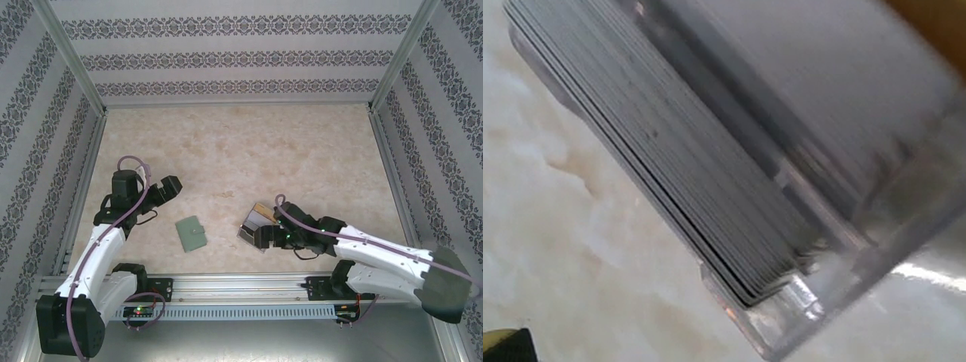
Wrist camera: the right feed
Can you tell me whether the spot at pixel (908, 271) or the spot at pixel (783, 350) is closer to the camera?
1: the spot at pixel (783, 350)
2: the spot at pixel (908, 271)
=> 2
Say the depth of the spot at pixel (801, 29).
1: 7.4 cm
2: 15.2 cm
3: 31.2 cm
=> 1
Camera-to-spot at pixel (520, 322) range?
1: 11.6 cm
2: 22.7 cm
3: 5.9 cm
4: 44.5 cm
=> 2
